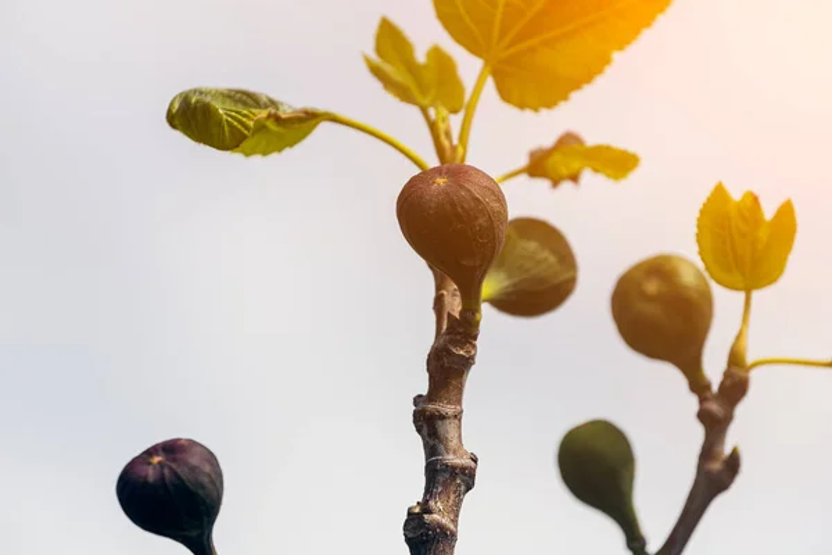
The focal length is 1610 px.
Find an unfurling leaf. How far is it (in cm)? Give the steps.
Position in the image: (240, 120)
Edges: (168, 111), (316, 126)
Size in the image = sqrt((316 - 168)^2 + (126 - 111)^2) = 149 px
True size ≈ 5.6 cm
Distance from the camera = focal length * true size / size in the image = 1610 * 5.6 / 149 = 60.5 cm
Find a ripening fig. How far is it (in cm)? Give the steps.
Position in the image: (455, 224)
Edges: (436, 167), (479, 310)
Size in the image = sqrt((479 - 436)^2 + (310 - 167)^2) = 149 px
True size ≈ 5.2 cm
Distance from the camera = focal length * true size / size in the image = 1610 * 5.2 / 149 = 56.2 cm
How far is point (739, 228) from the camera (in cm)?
63.6
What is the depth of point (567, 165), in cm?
67.5
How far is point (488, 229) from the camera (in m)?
0.559
